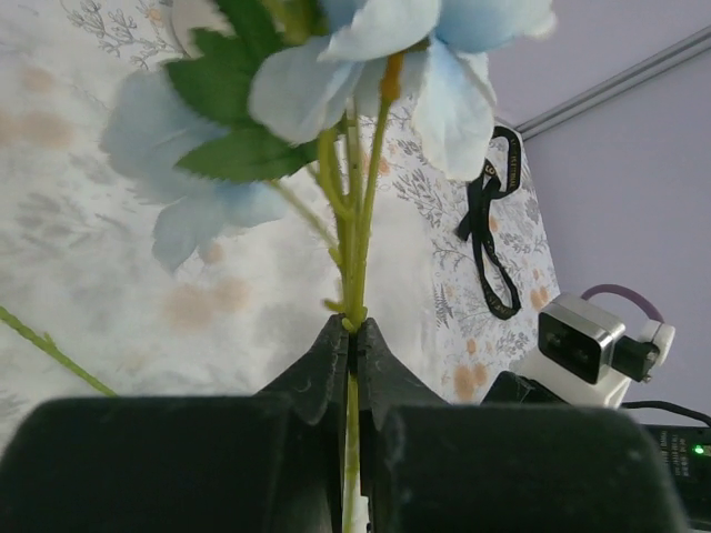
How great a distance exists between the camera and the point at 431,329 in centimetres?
54.0

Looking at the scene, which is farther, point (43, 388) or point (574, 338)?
point (43, 388)

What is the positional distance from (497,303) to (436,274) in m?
0.136

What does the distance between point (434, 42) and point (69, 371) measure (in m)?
0.298

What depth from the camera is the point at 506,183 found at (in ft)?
2.607

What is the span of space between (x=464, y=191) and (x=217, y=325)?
471mm

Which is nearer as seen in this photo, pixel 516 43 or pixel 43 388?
pixel 43 388

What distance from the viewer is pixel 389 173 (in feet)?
1.853

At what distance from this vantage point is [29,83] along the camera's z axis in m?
0.306

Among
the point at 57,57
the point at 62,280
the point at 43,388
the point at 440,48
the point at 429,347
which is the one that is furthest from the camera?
the point at 429,347

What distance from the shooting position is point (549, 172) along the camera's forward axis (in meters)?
0.909

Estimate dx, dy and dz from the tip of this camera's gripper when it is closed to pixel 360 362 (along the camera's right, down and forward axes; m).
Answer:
(0.003, 0.002, -0.048)

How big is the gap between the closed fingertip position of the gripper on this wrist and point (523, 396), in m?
0.159

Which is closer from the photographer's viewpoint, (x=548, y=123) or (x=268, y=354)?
(x=268, y=354)

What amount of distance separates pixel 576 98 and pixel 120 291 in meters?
0.884

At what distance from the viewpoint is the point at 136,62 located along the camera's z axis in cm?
36.6

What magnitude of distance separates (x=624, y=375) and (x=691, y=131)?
2.312 ft

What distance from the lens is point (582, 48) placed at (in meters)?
0.708

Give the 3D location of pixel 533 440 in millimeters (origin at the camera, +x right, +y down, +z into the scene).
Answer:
(13, 13, 32)

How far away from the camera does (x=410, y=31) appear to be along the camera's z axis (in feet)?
0.287

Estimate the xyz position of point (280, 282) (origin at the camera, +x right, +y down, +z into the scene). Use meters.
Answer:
(-0.072, 0.011, 0.406)

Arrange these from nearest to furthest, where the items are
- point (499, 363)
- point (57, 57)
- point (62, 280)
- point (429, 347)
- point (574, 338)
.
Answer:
point (574, 338)
point (62, 280)
point (57, 57)
point (429, 347)
point (499, 363)

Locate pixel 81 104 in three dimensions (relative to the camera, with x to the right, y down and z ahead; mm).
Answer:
(-210, -126, 326)

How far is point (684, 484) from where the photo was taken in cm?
25.7

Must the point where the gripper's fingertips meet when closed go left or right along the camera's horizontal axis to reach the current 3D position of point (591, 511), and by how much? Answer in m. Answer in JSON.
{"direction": "right", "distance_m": 0.018}

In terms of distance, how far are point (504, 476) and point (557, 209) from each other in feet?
3.153

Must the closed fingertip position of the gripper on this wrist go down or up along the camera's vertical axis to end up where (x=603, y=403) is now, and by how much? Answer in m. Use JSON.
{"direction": "down", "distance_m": 0.058}
